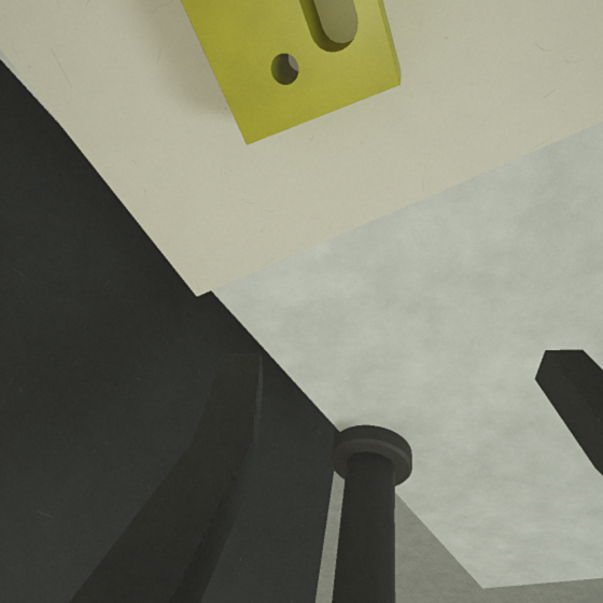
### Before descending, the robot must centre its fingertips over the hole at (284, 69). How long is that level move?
~3.0 inches.

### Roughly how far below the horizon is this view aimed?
~53 deg.

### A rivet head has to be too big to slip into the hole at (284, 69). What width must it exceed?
~0.6 inches.

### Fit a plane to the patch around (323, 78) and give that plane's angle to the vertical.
~90 deg.

